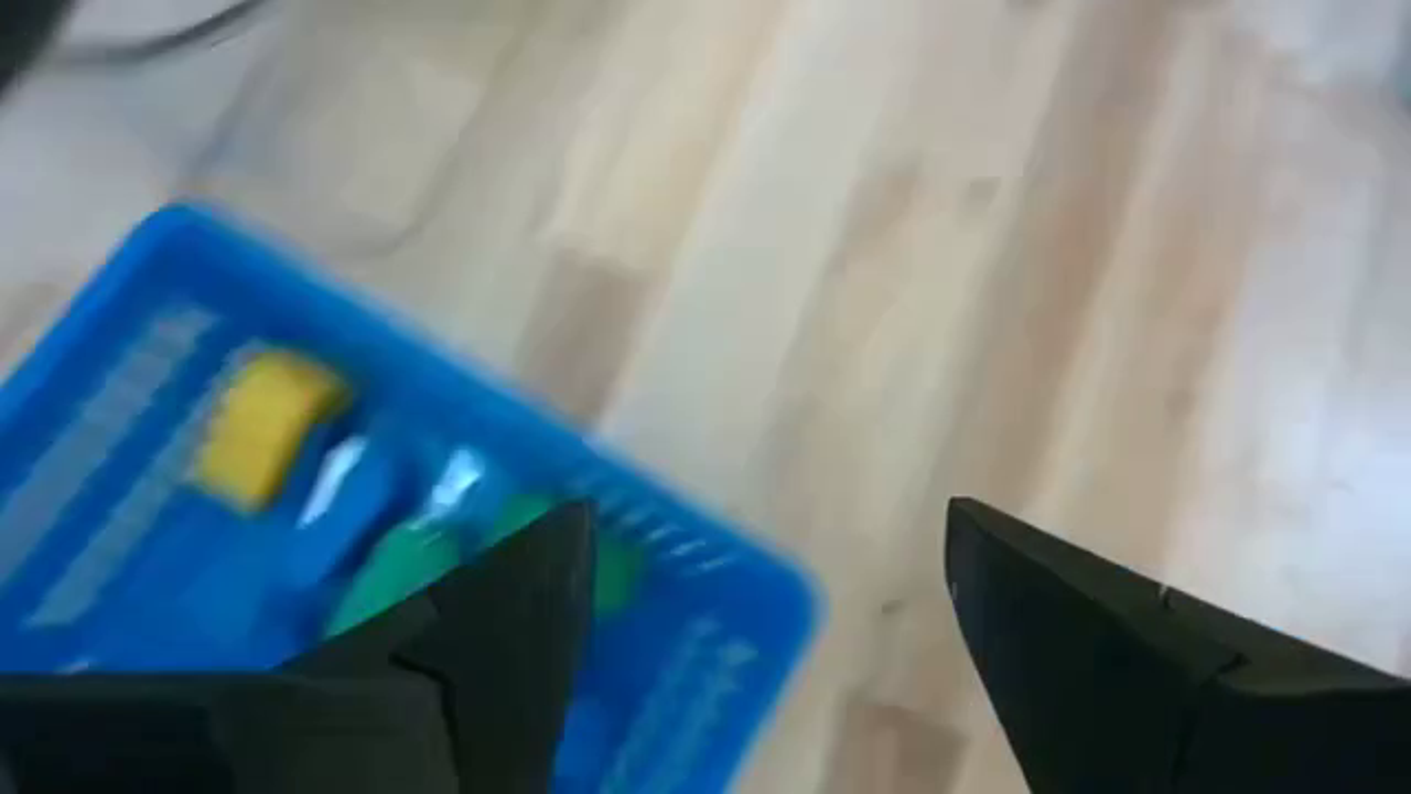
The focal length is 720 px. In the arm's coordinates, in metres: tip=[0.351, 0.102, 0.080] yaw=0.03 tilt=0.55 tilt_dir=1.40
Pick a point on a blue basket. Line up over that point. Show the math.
Blue basket: pixel (199, 296)
Spot straight below the gripper: (735, 532)
Offset right in the image ≈ -0.113 m
Offset up in the image ≈ 0.048 m
Image right, in the arm's axes = (cos(yaw), sin(yaw)) = (cos(0.03), sin(0.03)) = (1.000, 0.030)
Image up, in the arm's axes = (-sin(yaw), cos(yaw)) = (-0.030, 1.000)
Move = offset right × image right + offset up × image up = -0.113 × (1.000, 0.030) + 0.048 × (-0.030, 1.000) = (-0.114, 0.045) m
Goal = tip + move = (0.351, 0.102) + (-0.114, 0.045) = (0.237, 0.147) m
Length of the move = √((-0.114)² + 0.045²) = 0.123 m
Lined up to begin with (within 0.02 m)? 0.123 ≥ 0.02, so no
